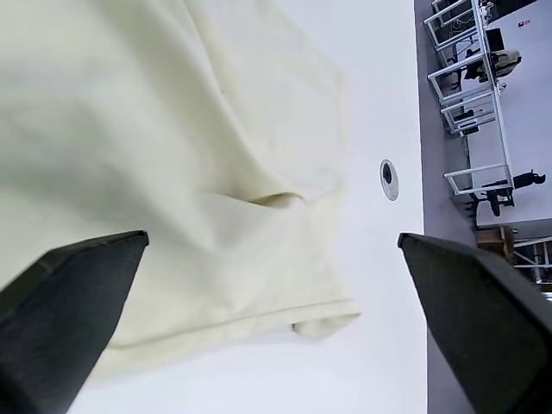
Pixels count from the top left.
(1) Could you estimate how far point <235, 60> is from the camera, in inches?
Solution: around 7.3 inches
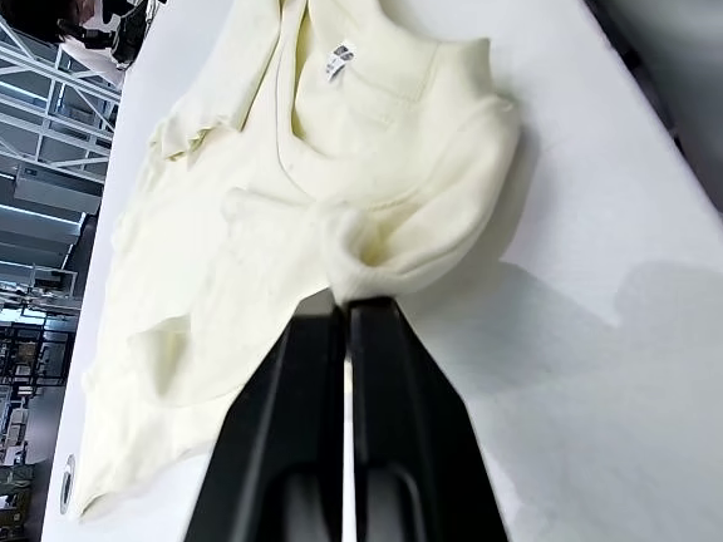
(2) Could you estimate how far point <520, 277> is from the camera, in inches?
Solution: around 3.8 inches
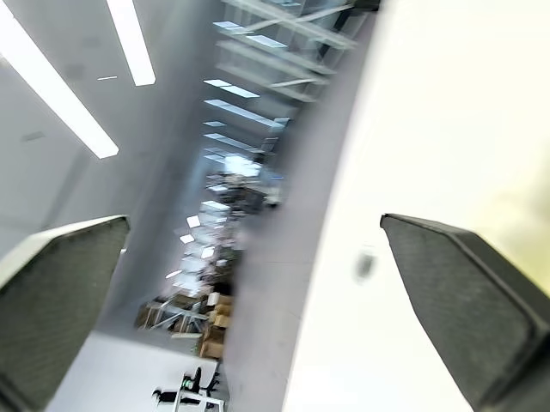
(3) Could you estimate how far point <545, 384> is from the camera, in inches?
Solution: around 1.6 inches
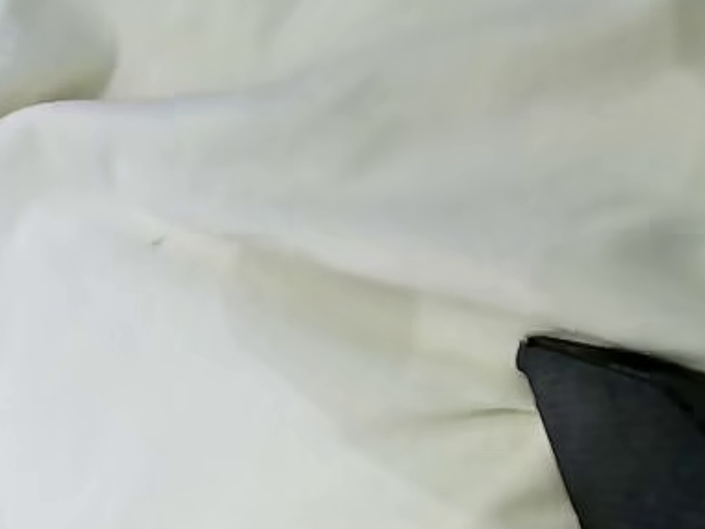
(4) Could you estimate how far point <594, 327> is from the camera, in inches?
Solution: around 3.6 inches
